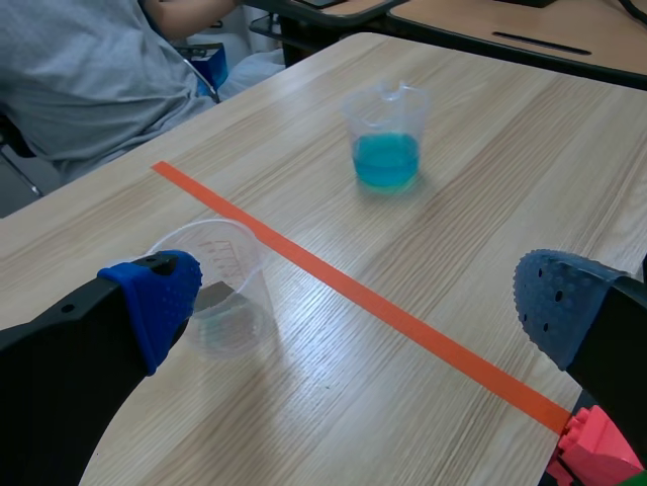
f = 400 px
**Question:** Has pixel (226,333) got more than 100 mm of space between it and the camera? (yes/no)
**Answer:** Yes

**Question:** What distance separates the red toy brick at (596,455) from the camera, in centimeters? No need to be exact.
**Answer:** 23 cm

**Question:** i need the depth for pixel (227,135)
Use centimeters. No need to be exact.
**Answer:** 57 cm

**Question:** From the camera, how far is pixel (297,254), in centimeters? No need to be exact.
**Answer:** 40 cm

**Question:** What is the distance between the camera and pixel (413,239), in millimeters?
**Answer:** 404 mm

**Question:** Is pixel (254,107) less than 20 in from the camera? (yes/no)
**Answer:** No

